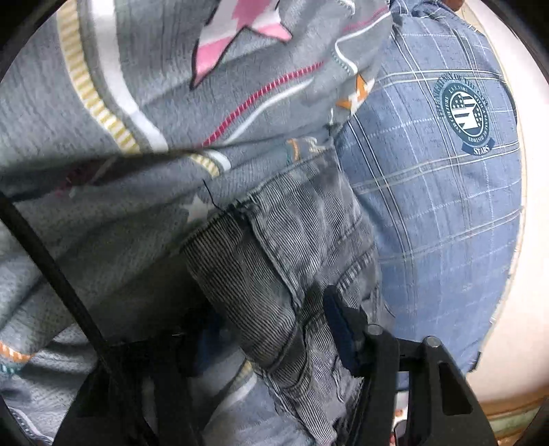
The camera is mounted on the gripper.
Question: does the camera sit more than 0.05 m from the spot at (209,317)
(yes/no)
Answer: Yes

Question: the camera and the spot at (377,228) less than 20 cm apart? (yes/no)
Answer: No

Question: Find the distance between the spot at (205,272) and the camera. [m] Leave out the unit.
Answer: 0.077

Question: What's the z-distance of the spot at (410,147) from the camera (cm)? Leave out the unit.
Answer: 23.0

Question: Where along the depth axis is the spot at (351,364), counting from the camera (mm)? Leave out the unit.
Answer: 69

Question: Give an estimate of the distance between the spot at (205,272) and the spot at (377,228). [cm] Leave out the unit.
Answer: 30.3

